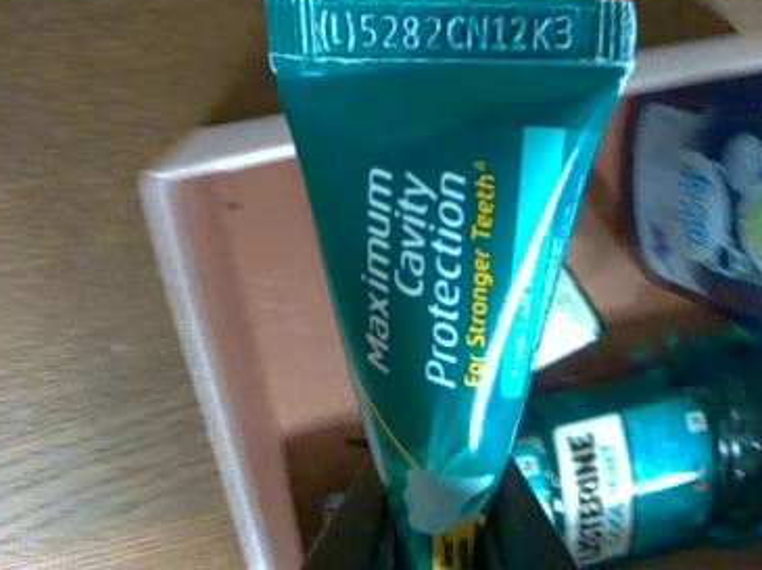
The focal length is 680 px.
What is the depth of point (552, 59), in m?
0.059
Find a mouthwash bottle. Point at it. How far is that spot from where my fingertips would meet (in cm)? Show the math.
Where the fingertips would meet: pixel (441, 486), depth ≈ 9.5 cm
Mouthwash bottle: pixel (656, 454), depth ≈ 23.7 cm
Forward = object depth - fingertip depth = 23.7 - 9.5 = 14.2 cm
Right of the fingertips ≈ 7.4 cm
Down from the fingertips ≈ 3.9 cm
Total distance = √(forward² + right² + down²) = √(14.2² + 7.4² + 3.9²) = 16.5 cm
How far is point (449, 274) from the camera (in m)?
0.064
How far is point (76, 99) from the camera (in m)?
0.199
